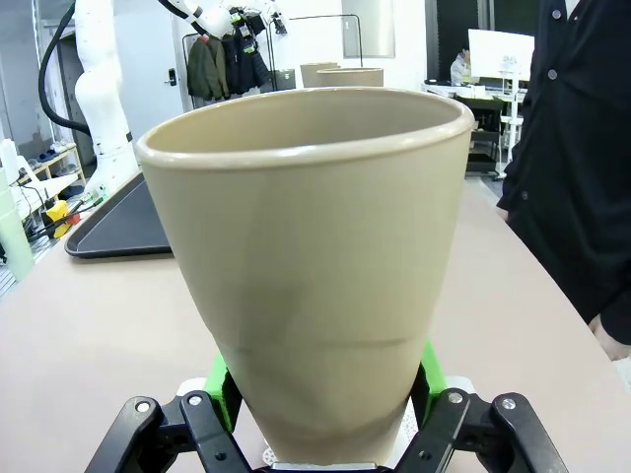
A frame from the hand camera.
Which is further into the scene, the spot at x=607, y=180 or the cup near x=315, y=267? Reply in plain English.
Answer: Comparing the cup near x=315, y=267 and the spot at x=607, y=180, the more distant object is the spot at x=607, y=180.
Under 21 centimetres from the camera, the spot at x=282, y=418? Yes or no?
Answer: Yes
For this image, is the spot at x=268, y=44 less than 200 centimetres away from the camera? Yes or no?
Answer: No
